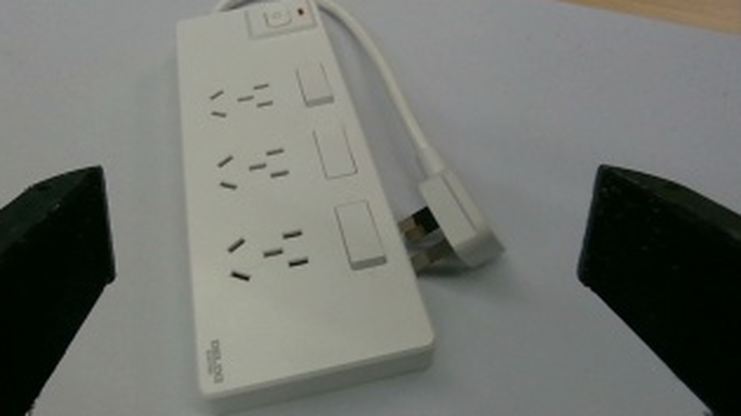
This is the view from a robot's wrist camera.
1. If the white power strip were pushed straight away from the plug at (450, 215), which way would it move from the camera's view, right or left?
left
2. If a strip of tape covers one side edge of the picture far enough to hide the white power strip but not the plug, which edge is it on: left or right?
left
